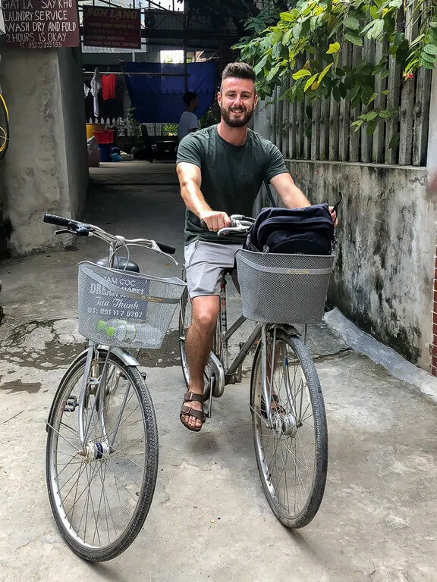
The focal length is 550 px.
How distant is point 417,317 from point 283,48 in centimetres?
228

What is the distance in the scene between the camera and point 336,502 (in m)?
2.46

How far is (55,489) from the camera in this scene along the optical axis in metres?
2.32

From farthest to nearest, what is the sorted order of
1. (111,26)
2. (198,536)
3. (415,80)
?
(111,26) > (415,80) > (198,536)

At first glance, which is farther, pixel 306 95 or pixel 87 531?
pixel 306 95

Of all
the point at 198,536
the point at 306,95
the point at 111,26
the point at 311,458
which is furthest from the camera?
the point at 111,26

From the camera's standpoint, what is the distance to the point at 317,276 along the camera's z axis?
6.97 feet

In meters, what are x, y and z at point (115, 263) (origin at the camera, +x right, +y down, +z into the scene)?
(-0.42, -0.11, 2.28)

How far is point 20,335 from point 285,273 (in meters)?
3.21

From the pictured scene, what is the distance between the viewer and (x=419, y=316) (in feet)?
11.6

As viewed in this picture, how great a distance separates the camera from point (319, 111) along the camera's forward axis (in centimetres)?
506

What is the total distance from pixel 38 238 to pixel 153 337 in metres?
5.34

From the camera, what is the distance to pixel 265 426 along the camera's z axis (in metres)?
2.66

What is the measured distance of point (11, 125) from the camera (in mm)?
6586

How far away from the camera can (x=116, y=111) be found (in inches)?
847

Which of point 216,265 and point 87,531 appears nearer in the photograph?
point 87,531

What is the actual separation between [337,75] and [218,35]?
8855mm

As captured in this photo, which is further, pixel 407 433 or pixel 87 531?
pixel 407 433

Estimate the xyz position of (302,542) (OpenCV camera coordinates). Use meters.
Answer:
(0.33, 1.00, 2.21)

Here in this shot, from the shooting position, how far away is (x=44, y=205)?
22.4ft

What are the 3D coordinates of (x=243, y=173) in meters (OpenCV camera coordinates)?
(0.13, -0.63, 2.96)

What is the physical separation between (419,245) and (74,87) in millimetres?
6963

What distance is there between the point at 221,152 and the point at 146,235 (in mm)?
4716
